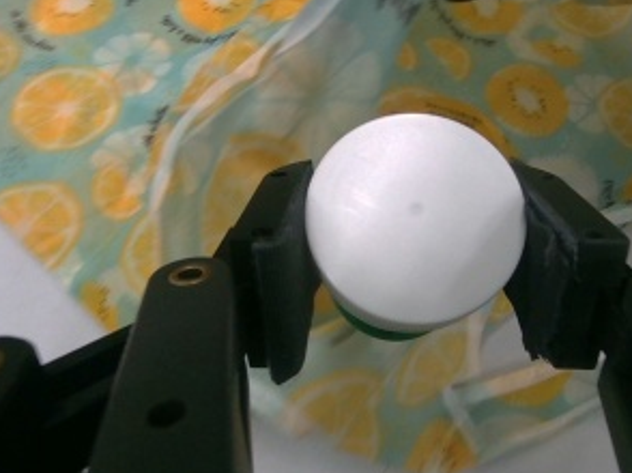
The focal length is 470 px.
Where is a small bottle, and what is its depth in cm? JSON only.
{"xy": [415, 218], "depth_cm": 7.7}
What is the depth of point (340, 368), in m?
0.151
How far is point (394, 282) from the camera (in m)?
0.076
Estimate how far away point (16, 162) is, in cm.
23.0
